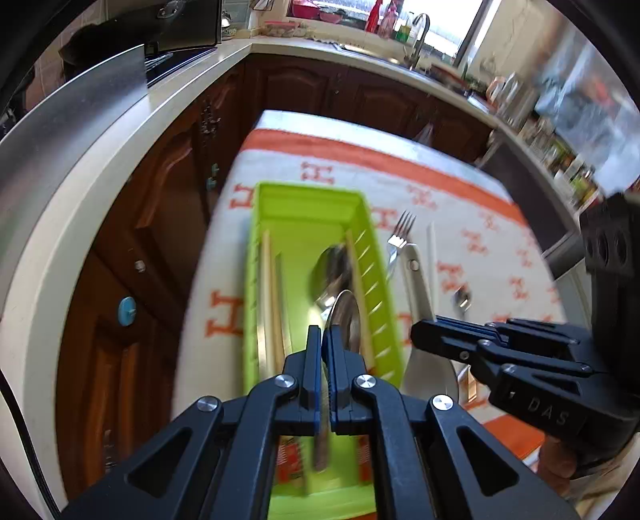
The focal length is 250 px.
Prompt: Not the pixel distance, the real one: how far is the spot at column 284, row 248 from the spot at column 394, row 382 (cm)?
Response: approximately 16.7 centimeters

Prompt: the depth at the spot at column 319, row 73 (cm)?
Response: approximately 65.6 centimeters

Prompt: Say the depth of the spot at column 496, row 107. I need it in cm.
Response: approximately 80.9 centimeters

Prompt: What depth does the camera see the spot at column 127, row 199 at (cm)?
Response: approximately 22.1 centimeters

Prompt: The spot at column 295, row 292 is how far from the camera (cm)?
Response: approximately 23.3 centimeters

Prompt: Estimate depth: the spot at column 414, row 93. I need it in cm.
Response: approximately 71.4 centimeters

